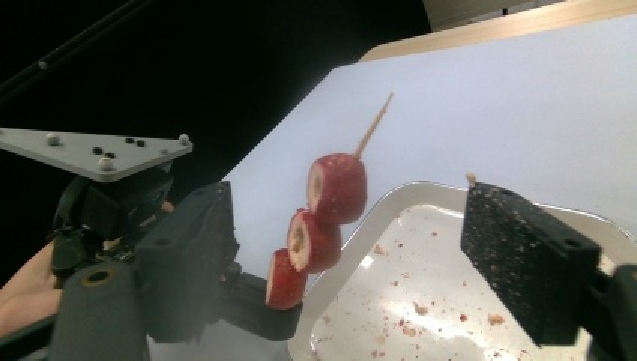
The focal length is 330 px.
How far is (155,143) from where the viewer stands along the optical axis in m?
0.18

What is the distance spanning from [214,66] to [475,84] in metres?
0.91

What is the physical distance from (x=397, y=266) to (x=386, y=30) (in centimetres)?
120.5

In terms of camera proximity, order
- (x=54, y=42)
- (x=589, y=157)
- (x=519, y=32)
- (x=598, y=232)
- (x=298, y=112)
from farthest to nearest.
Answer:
1. (x=54, y=42)
2. (x=298, y=112)
3. (x=519, y=32)
4. (x=589, y=157)
5. (x=598, y=232)

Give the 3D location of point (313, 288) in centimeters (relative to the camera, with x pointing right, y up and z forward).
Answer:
(-0.3, -7.4, 22.4)

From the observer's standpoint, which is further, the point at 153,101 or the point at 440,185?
the point at 153,101

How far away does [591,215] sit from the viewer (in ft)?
0.52

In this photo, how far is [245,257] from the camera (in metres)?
0.33

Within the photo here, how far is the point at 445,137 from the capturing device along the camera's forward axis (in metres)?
0.29

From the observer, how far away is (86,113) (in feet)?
3.04

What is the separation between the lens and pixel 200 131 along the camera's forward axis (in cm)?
106.1

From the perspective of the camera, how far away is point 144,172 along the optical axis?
0.570 feet

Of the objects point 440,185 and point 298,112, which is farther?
point 298,112

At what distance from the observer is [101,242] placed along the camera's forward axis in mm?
172

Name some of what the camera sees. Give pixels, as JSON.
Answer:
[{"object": "wooden skewer", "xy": [374, 127]}]

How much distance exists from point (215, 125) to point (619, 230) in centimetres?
106.3

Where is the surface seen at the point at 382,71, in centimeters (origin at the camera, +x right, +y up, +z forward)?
(9.2, 15.5, 46.6)

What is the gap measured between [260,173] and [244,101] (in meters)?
0.71
